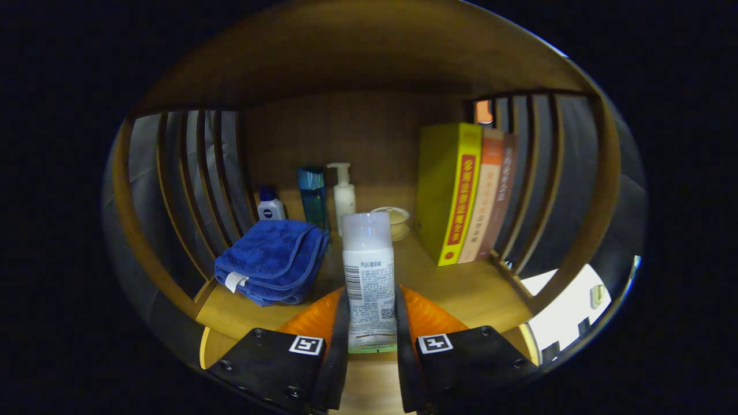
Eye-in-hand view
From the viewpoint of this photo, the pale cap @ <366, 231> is 0.110 m away.
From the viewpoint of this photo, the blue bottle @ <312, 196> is 0.399 m away.
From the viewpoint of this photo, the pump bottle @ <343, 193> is 0.420 m away.
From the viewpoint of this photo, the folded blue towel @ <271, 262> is 0.272 m away.
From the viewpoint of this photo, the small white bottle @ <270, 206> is 0.406 m away.
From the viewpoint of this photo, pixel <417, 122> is 0.389 m away.
